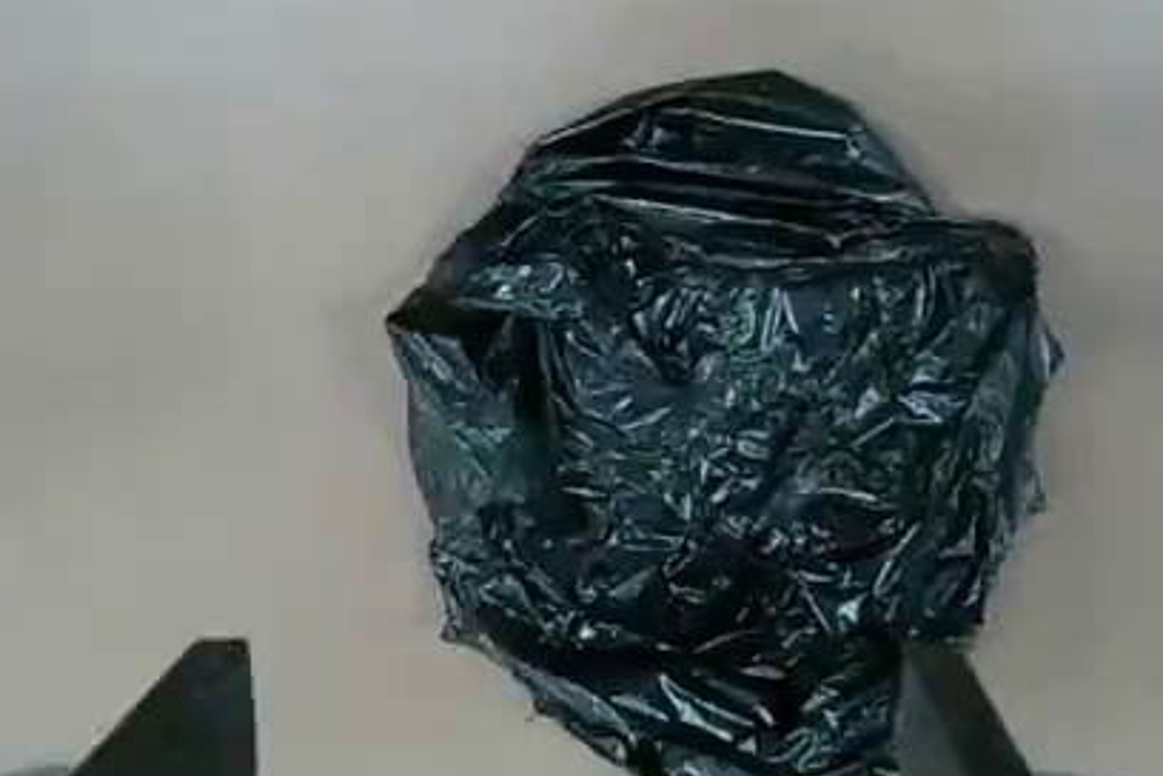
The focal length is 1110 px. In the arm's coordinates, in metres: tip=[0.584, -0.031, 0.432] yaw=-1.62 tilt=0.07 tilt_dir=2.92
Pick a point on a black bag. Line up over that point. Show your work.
Black bag: pixel (725, 380)
Spot straight below the gripper: (650, 246)
Error right in the image ≈ 0.039 m
Error up in the image ≈ -0.074 m
Image right, in the arm's axes = (cos(yaw), sin(yaw)) = (cos(-1.62), sin(-1.62)) = (-0.049, -0.999)
Image up, in the arm's axes = (-sin(yaw), cos(yaw)) = (0.999, -0.049)
Move = error right × image right + error up × image up = 0.039 × (-0.049, -0.999) + (-0.074) × (0.999, -0.049) = (-0.076, -0.035) m
Target = tip + move = (0.584, -0.031) + (-0.076, -0.035) = (0.508, -0.066) m
Length of the move = √((-0.076)² + (-0.035)²) = 0.084 m
Already lined up (within 0.02 m)? 0.084 ≥ 0.02, so no
